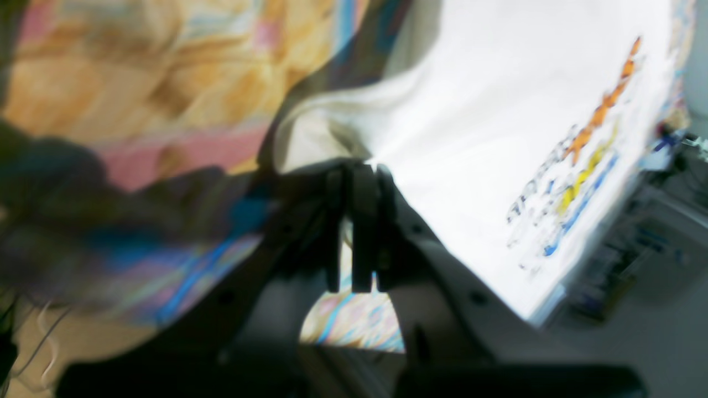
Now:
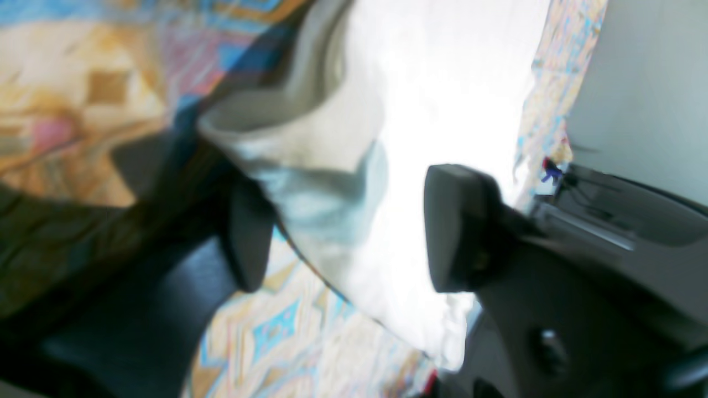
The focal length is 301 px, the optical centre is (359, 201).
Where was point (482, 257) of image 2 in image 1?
on the gripper
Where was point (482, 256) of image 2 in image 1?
on the gripper
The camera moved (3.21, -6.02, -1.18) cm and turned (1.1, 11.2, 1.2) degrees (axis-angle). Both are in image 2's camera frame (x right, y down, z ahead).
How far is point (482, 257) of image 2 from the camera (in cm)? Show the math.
Same point in image 1: it moves with the camera, so can't triangulate
Estimated depth ~ 7.9 cm
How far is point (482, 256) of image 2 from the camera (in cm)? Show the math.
Same point in image 1: it moves with the camera, so can't triangulate
Estimated depth ~ 7.9 cm
